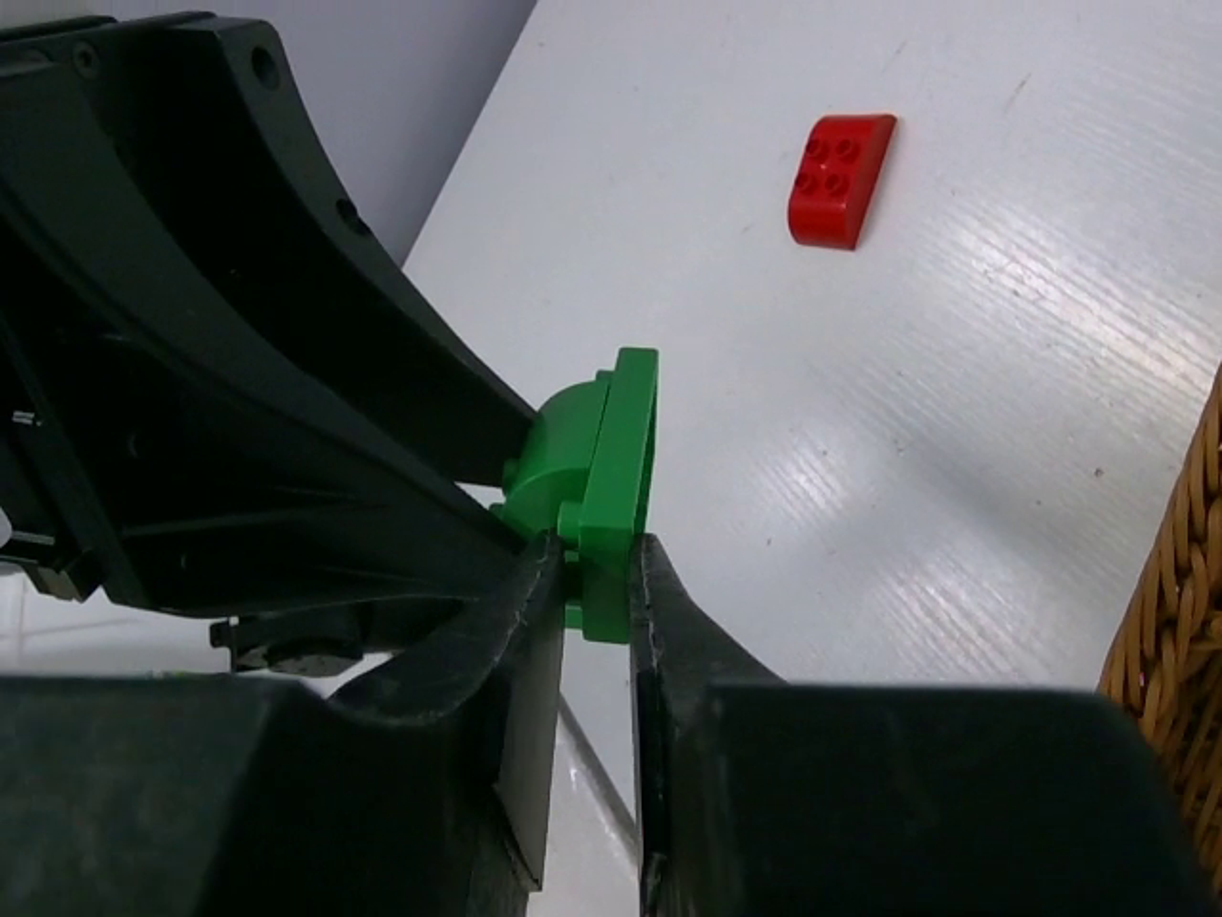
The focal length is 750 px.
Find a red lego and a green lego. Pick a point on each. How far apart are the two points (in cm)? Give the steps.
Red lego: pixel (846, 148), depth ~ 33.7 cm
Green lego: pixel (579, 478), depth ~ 15.2 cm
Gap across the image ~ 18.0 cm
Depth gap = 33.7 - 15.2 = 18.5 cm
Distance = sqrt(gap across the image**2 + depth gap**2) = sqrt(18.0**2 + 18.5**2) = 25.8 cm
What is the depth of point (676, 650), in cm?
8.7
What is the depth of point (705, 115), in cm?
41.9
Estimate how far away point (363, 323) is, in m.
0.163
